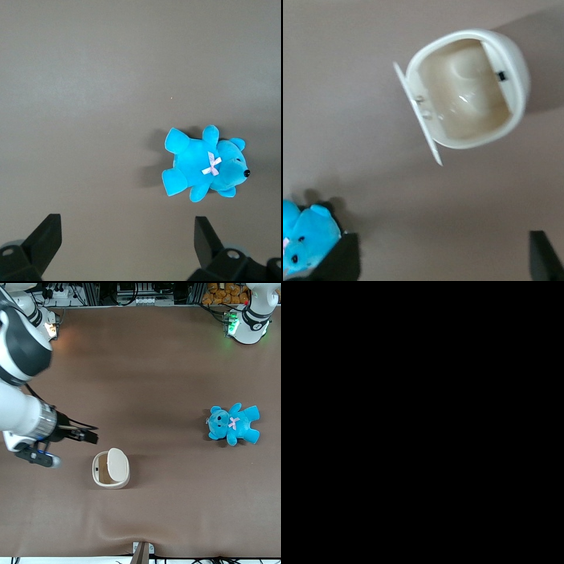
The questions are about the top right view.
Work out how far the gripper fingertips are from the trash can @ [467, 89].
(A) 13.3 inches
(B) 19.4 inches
(A)
